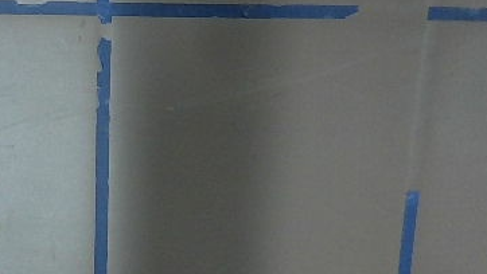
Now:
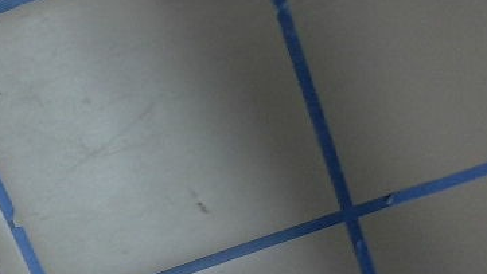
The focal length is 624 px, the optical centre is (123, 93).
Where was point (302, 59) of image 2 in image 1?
[104, 155]
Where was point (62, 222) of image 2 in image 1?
out of view
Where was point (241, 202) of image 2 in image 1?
[7, 263]
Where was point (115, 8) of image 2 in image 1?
out of view
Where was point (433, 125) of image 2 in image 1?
[199, 257]
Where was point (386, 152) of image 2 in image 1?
[151, 266]
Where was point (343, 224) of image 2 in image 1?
out of view
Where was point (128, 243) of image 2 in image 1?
out of view
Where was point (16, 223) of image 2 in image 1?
out of view
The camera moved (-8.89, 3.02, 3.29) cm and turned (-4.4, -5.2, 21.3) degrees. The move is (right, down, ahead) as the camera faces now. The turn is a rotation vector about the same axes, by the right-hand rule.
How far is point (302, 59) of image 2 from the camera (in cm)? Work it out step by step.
Match in image 1: (104, 155)
Lens distortion: small
Corrected for the turn = (104, 155) rotated by (4.4, 5.2, -21.3) degrees = (174, 100)
Shift in x = 174 - 302 = -128 px
Pixels from centre = 174 - 123 = 51 px
Depth = (focal length * move right - pixels from centre * move ahead) / shift = (624 * (-8.89) - 51 * 3.29) / (-128) = (-5547.36 - 167.79) / (-128) = -5715.15 / (-128) = 44.6 cm
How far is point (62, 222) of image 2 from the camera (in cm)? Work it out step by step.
Match in image 1: out of view, so can't triangulate
Depth: about 48.0 cm
